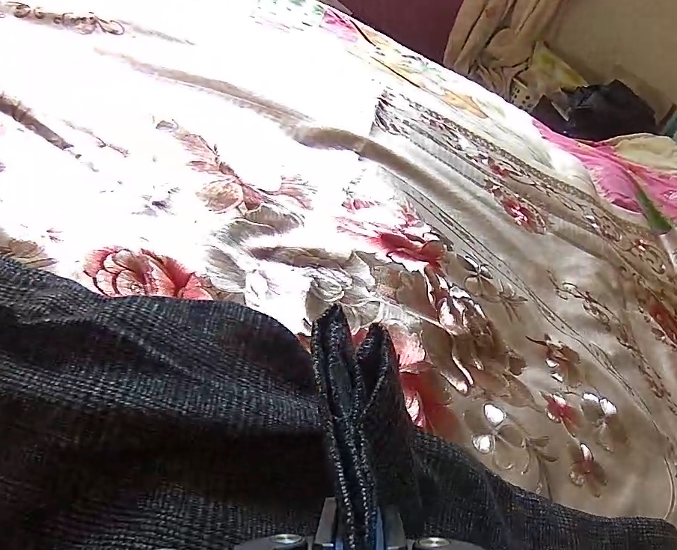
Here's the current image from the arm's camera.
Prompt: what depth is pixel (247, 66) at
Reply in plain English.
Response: Around 56.1 cm.

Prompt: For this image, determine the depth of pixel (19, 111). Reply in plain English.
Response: Somewhere near 31.2 cm.

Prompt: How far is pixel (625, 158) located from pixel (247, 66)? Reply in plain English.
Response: Around 107.3 cm, point to point.

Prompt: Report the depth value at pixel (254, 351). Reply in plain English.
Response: Its depth is about 23.2 cm.

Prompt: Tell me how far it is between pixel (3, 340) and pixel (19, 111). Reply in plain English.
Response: The distance is about 21.2 cm.

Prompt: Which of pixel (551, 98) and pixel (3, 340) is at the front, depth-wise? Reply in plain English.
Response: Pixel (3, 340).

